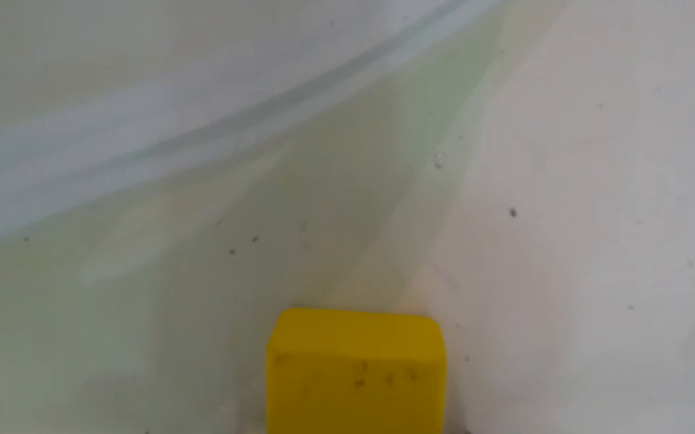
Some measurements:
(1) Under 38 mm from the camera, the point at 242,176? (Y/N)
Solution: N
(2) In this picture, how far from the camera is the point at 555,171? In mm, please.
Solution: Close to 86 mm.
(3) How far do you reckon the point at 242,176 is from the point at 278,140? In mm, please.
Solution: Best guess: 10 mm.
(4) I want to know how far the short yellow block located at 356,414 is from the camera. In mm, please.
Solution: Approximately 79 mm.
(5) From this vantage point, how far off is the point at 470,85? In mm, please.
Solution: Close to 84 mm.
